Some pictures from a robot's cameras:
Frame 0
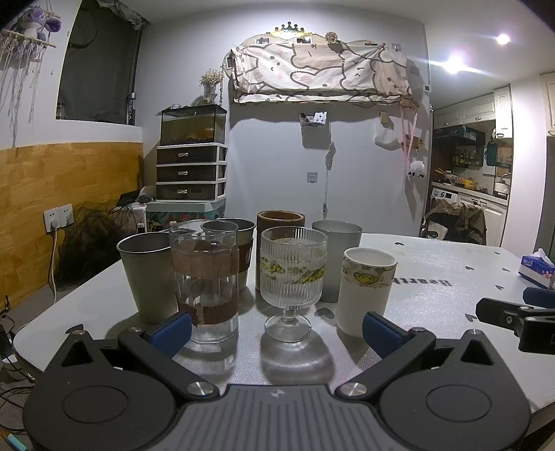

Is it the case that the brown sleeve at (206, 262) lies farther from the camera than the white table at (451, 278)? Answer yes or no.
No
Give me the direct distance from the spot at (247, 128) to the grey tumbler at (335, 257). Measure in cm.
114.9 cm
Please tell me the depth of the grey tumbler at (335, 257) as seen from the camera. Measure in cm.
35.6 cm
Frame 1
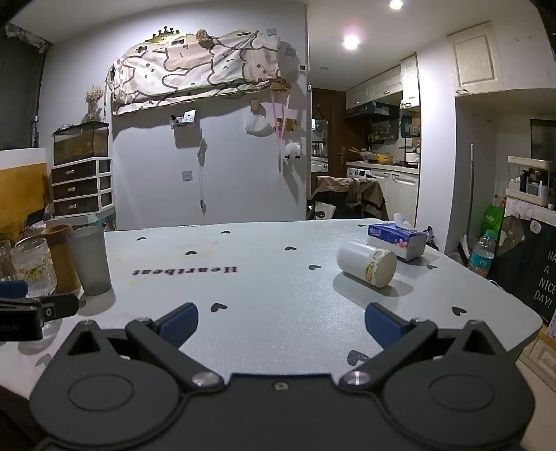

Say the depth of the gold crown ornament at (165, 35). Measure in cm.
99.8 cm
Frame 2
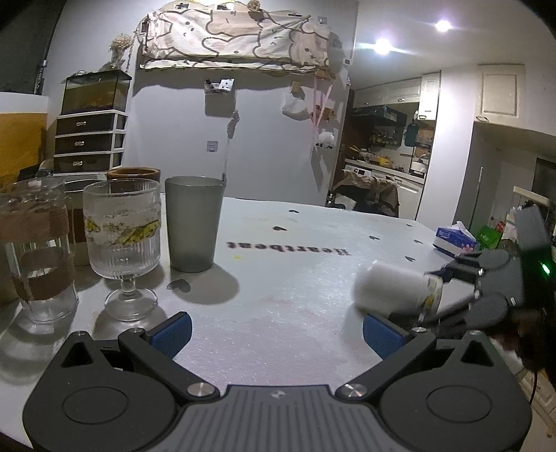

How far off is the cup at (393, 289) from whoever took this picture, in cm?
26.7 cm
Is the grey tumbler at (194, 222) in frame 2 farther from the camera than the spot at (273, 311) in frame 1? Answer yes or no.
No
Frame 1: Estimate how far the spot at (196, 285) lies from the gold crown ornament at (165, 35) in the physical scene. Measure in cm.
146.5 cm
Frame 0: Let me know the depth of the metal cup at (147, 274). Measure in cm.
26.9 cm
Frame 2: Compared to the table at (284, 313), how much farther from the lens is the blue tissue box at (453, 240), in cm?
27.0 cm
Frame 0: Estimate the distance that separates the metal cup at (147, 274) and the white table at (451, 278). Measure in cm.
56.7 cm
